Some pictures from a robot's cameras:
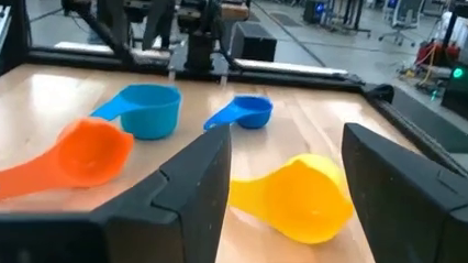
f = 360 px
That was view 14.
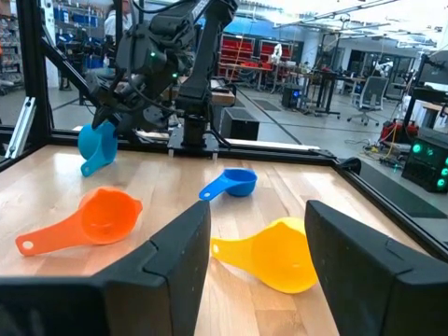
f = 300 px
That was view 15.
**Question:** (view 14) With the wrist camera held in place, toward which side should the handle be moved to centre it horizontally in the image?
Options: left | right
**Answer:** right

